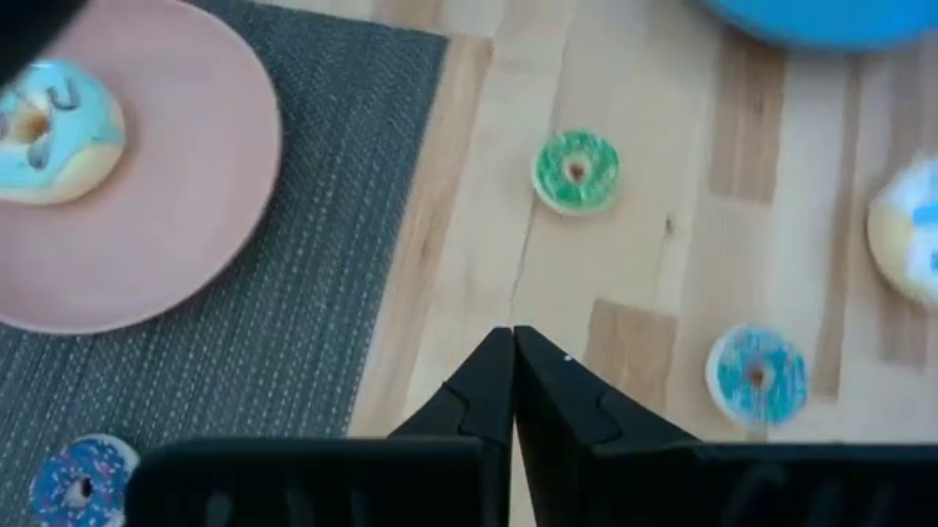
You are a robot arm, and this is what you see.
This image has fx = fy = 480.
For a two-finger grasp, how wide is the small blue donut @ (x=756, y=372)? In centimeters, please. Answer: That'd be about 4.7 cm.
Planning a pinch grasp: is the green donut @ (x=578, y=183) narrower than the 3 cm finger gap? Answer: no
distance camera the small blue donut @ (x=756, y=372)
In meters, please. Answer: I'd say 0.233 m.
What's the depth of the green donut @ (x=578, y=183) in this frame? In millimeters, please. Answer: Maybe 255 mm.
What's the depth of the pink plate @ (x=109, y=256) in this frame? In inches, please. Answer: The pink plate @ (x=109, y=256) sits about 10.4 in away.
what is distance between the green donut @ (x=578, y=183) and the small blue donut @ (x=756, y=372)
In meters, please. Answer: The distance is about 0.130 m.
